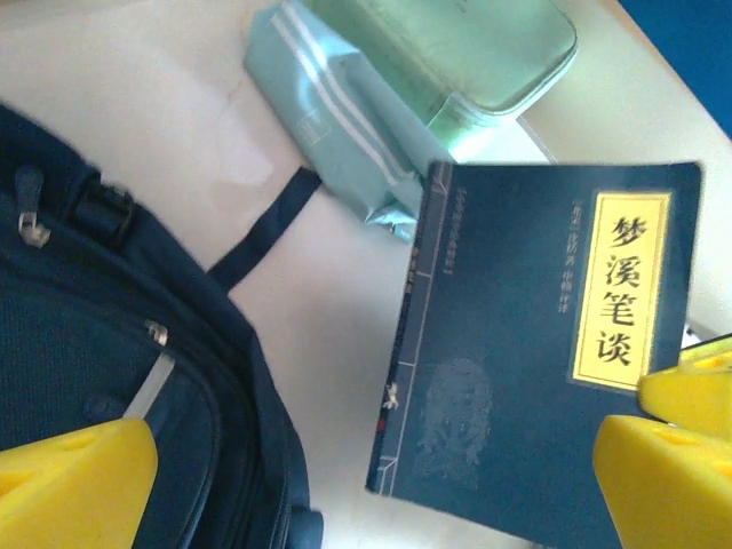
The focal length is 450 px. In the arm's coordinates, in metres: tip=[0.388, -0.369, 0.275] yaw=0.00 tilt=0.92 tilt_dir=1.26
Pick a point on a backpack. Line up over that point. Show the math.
Backpack: at (104, 332)
Spot straight below the gripper: (254, 452)
Offset right in the picture ≈ -0.087 m
Offset up in the picture ≈ 0.060 m
Picture right, in the arm's axes = (cos(yaw), sin(yaw)) = (cos(0.00), sin(0.00)) = (1.000, 0.000)
Picture up, in the arm's axes = (-sin(yaw), cos(yaw)) = (0.000, 1.000)
Move = offset right × picture right + offset up × picture up = -0.087 × (1.000, 0.000) + 0.060 × (0.000, 1.000) = (-0.087, 0.060) m
Target = tip + move = (0.388, -0.369) + (-0.087, 0.060) = (0.301, -0.309) m
Length of the move = √((-0.087)² + 0.060²) = 0.106 m
Lined up before moving (within 0.02 m)? 0.106 ≥ 0.02, so no
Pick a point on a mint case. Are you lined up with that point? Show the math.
Mint case: at (458, 47)
Spot straight below the gripper: (254, 452)
Offset right in the picture ≈ 0.145 m
Offset up in the picture ≈ 0.340 m
Picture right, in the arm's axes = (cos(yaw), sin(yaw)) = (cos(0.00), sin(0.00)) = (1.000, 0.000)
Picture up, in the arm's axes = (-sin(yaw), cos(yaw)) = (0.000, 1.000)
Move = offset right × picture right + offset up × picture up = 0.145 × (1.000, 0.000) + 0.340 × (0.000, 1.000) = (0.145, 0.340) m
Target = tip + move = (0.388, -0.369) + (0.145, 0.340) = (0.533, -0.029) m
Length of the move = √(0.145² + 0.340²) = 0.370 m
Lined up (within 0.02 m)? 0.370 ≥ 0.02, so no
